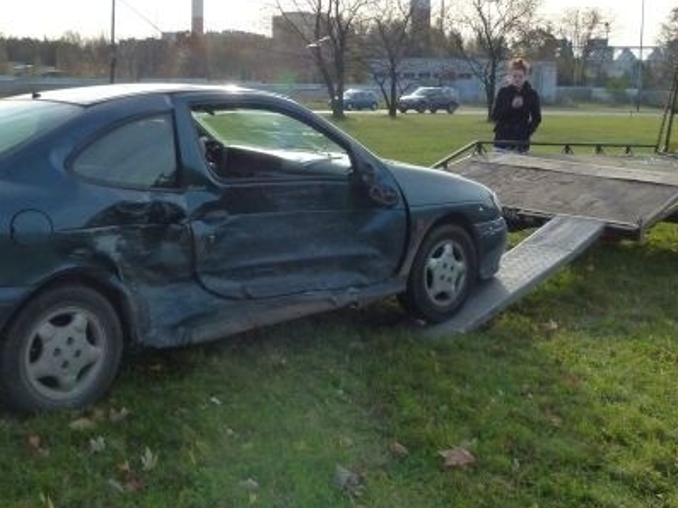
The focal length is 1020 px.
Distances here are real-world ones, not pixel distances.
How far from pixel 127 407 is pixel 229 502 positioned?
989 mm

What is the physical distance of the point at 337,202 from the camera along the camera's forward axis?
565 cm

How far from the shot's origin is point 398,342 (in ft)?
19.2

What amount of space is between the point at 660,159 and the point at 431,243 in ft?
16.1

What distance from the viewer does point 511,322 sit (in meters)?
6.57

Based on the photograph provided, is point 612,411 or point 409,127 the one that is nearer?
point 612,411

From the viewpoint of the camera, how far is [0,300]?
4.23 meters

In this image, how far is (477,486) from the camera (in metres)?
4.15

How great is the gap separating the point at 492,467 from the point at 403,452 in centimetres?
38

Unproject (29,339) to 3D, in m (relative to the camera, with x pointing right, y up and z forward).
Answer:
(-1.33, -0.36, 4.40)

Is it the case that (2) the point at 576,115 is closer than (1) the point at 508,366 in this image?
No

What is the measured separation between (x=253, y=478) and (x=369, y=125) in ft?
96.7

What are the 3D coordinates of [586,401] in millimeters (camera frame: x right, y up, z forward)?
(1224, -720, 5166)

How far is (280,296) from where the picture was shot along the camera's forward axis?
17.5 ft

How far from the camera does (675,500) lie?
4162 mm

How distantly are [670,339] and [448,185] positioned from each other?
5.44 feet

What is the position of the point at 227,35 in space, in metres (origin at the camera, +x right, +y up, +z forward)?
(-8.23, 16.20, 74.37)

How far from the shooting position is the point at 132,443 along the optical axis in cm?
436

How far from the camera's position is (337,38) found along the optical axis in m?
40.5

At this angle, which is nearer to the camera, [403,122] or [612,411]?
[612,411]

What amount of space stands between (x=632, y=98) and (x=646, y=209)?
73.3m

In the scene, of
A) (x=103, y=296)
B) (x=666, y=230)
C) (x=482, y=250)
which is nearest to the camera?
(x=103, y=296)

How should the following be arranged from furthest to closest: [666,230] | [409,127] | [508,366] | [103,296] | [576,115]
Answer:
1. [576,115]
2. [409,127]
3. [666,230]
4. [508,366]
5. [103,296]
